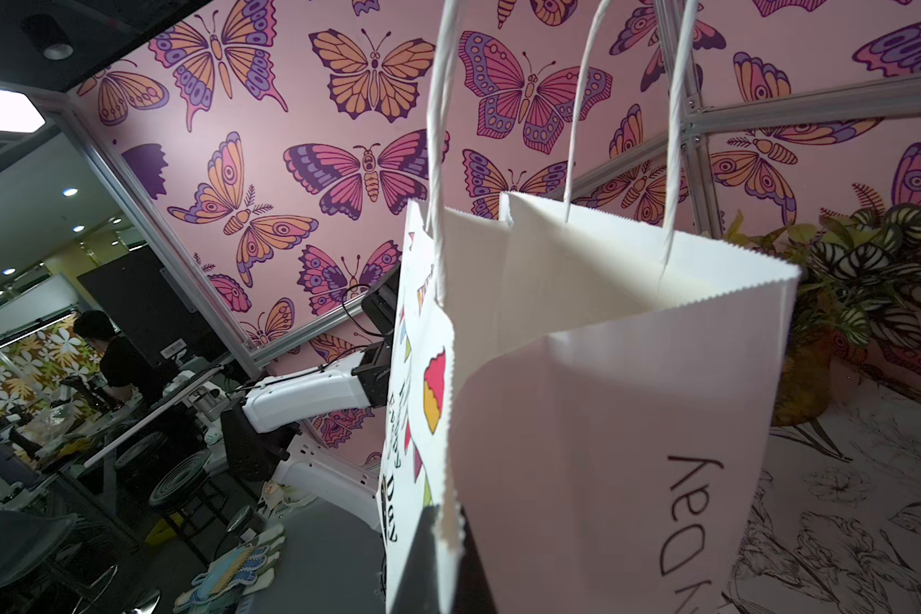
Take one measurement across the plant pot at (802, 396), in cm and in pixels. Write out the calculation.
Physical size ~ 12.8 cm
Edges: (798, 424), (812, 341)
Size in the image = sqrt((812 - 798)**2 + (424 - 341)**2) = 84 px
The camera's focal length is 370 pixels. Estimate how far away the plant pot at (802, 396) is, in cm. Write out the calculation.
Depth = focal length * physical size / size in the image = 370 * 12.8 / 84 = 56.4 cm
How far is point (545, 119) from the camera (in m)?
0.71
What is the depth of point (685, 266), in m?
0.14
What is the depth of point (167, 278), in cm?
86.1
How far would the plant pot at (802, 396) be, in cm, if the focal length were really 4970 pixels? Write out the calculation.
Depth = focal length * physical size / size in the image = 4970 * 12.8 / 84 = 757.3 cm
